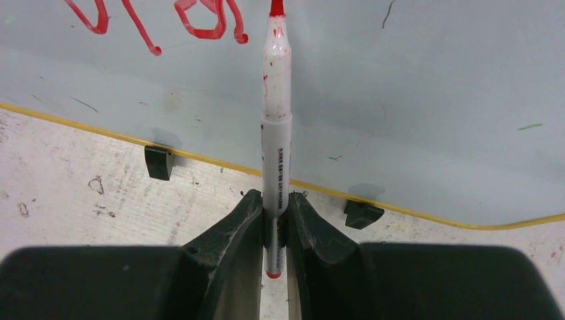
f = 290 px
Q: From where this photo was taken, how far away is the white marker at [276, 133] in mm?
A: 95
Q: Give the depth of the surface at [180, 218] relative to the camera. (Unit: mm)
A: 221
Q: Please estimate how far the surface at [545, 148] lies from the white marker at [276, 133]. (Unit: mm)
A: 106
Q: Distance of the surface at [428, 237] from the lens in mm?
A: 234
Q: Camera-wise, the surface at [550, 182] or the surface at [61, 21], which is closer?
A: surface at [61, 21]
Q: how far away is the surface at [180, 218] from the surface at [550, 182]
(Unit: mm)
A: 223
